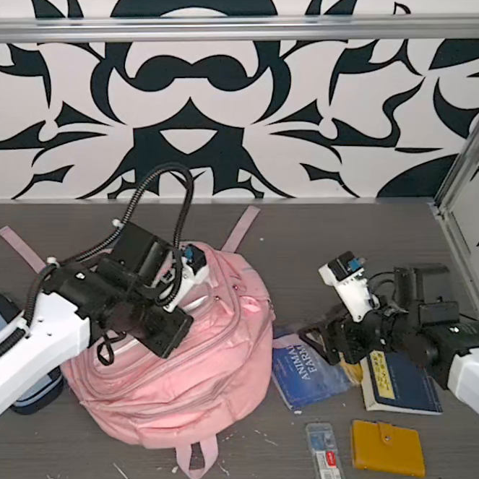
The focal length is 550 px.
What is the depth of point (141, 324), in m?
0.68
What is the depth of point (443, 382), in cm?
61.1
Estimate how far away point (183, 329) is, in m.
0.72
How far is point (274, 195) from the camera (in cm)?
129.0
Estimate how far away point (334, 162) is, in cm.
121.6
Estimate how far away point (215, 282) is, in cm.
95.9
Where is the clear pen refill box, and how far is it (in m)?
(326, 459), 0.855 m
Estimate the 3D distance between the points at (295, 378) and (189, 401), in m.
0.28
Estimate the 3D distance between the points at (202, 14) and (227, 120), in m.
0.23
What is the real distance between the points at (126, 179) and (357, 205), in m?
0.54
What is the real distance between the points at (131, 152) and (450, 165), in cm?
70.9
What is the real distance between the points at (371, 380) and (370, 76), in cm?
56.8
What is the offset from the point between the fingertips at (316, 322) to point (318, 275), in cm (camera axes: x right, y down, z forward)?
-1.6, -7.6, -6.9
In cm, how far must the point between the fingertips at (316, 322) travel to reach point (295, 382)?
14.3
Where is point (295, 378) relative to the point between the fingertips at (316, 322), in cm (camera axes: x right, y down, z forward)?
-0.9, 10.8, 9.4
